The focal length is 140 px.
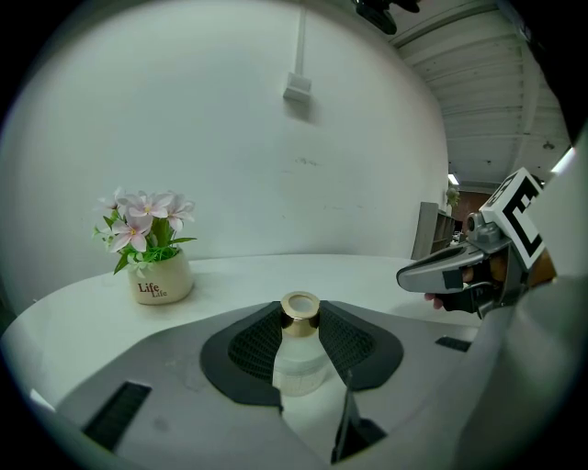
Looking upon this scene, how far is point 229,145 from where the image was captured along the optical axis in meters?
0.308

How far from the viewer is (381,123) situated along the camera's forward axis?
48.7cm

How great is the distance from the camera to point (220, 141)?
0.296m

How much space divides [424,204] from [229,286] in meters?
1.193

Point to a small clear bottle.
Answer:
(298, 353)

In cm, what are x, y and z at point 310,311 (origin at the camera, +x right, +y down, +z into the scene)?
(1.0, 5.4, 9.0)

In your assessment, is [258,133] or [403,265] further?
[403,265]

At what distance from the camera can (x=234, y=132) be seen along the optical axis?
0.997ft

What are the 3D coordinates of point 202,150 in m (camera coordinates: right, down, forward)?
(-0.242, -0.219, 0.283)

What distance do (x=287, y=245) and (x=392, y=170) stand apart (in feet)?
2.088

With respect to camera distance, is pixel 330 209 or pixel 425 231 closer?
pixel 330 209

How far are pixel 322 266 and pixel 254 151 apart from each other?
373 mm

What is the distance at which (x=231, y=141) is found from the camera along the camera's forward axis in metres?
0.308

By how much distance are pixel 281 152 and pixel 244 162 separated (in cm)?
11.0

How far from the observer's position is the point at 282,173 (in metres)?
0.384

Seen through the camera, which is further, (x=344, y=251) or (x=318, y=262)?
(x=344, y=251)

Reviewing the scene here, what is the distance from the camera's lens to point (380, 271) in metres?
0.367

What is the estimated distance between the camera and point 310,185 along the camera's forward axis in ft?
1.402
